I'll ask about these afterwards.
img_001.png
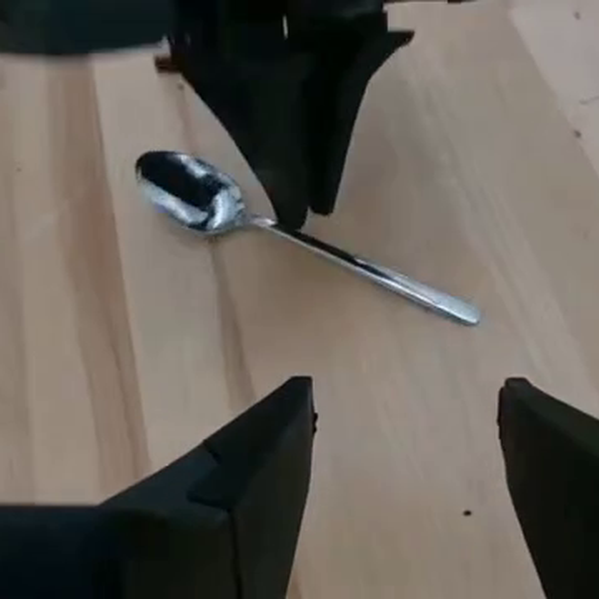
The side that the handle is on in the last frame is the right.
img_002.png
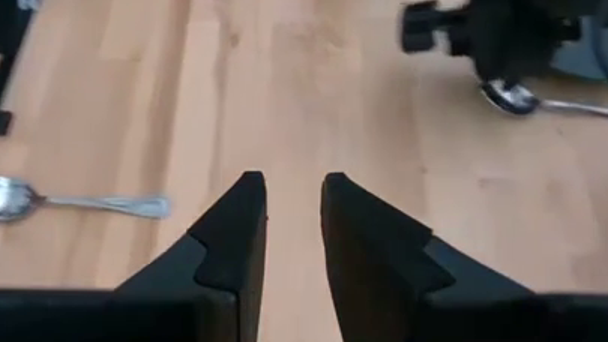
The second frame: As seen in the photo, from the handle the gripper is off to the right.
